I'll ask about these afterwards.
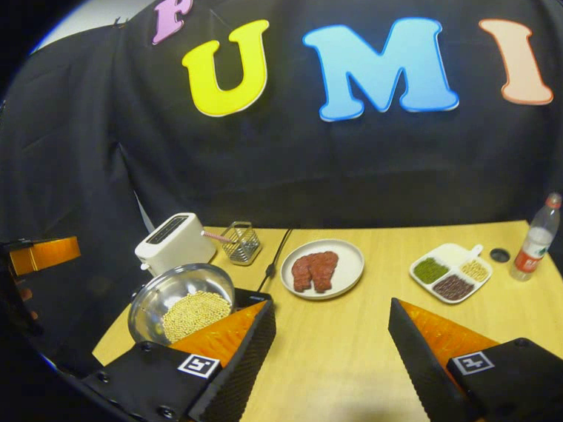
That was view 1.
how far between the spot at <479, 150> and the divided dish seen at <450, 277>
380mm.

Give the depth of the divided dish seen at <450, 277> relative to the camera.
380mm.

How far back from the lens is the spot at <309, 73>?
515mm.

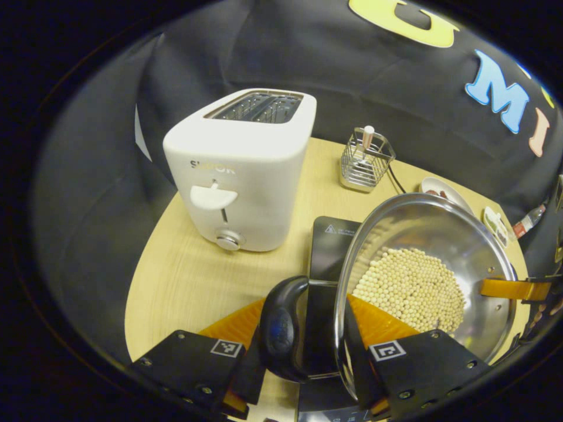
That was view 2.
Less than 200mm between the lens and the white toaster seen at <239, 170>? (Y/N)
Y.

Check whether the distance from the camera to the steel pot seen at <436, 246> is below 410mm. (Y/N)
Y.

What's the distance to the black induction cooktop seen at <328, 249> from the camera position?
198mm.

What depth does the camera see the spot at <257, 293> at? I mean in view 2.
211mm.

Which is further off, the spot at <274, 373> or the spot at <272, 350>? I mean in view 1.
The spot at <272, 350>.

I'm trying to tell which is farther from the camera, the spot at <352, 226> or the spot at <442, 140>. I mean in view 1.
The spot at <352, 226>.

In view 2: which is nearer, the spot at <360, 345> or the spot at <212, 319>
The spot at <360, 345>.

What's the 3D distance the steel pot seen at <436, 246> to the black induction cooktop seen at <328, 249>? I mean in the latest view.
151mm.

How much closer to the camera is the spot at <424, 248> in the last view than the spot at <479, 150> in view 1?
242mm.

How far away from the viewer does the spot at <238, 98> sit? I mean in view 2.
205mm.

